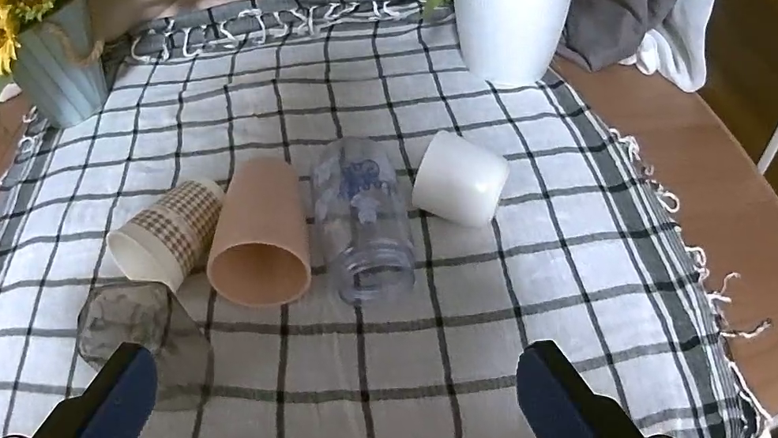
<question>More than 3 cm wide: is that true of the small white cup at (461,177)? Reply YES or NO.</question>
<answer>YES</answer>
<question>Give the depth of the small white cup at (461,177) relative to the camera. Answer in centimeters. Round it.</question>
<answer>36 cm</answer>
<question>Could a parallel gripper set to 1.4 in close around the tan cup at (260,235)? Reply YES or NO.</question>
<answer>NO</answer>
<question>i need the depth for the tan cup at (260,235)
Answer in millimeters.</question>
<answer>324 mm</answer>
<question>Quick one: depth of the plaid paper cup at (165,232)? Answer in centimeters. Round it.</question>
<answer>35 cm</answer>
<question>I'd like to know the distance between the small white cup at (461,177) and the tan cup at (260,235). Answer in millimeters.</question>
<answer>156 mm</answer>
